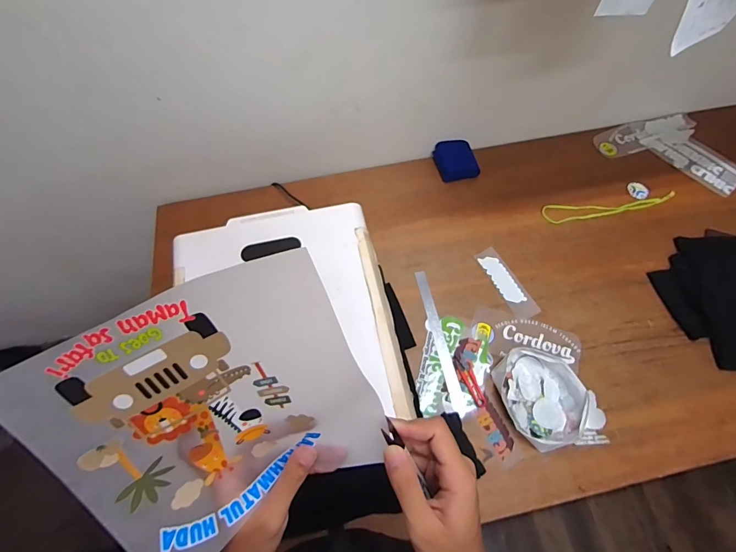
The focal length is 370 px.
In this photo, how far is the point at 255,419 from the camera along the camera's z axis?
0.293m

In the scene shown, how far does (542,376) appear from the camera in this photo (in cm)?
80.7

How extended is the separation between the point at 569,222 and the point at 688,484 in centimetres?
126.1

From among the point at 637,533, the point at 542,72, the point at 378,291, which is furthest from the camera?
the point at 637,533

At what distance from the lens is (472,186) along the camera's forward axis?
1058 millimetres

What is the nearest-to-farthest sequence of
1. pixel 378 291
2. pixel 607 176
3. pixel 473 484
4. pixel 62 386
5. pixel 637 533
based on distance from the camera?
1. pixel 62 386
2. pixel 473 484
3. pixel 378 291
4. pixel 607 176
5. pixel 637 533

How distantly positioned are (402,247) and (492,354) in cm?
34.2

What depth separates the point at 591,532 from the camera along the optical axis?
4.479 feet

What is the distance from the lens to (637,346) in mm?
855

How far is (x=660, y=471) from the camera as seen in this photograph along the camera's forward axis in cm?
73.5

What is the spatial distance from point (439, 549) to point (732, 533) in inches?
70.55

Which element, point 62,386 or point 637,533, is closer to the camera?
point 62,386

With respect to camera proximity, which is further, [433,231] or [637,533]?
[637,533]

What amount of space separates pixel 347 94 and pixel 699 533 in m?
1.991

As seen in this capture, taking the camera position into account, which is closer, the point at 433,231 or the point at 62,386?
the point at 62,386

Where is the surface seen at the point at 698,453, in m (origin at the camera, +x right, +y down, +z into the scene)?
(0.660, 0.355, 0.747)

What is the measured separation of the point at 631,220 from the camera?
1.005 meters

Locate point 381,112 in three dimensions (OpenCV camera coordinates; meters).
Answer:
(0.036, -0.438, 1.001)

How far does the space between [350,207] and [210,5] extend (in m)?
0.471

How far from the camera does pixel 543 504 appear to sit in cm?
73.3

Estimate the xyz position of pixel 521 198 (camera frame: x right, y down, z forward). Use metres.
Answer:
(0.425, -0.214, 1.035)

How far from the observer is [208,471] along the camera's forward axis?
0.948 feet

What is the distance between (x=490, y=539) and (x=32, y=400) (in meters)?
1.515
